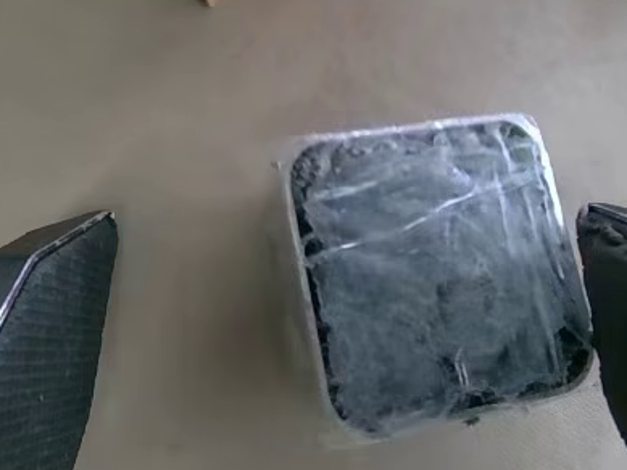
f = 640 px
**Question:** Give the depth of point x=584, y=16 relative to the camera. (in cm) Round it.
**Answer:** 14 cm

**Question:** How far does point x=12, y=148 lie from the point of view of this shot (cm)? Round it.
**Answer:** 11 cm

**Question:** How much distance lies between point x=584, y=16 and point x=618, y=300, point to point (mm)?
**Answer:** 79 mm

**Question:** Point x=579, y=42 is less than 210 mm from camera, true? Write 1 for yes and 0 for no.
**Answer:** 1

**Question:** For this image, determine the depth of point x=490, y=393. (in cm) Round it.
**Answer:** 9 cm

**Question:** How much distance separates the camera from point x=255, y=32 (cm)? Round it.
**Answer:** 12 cm

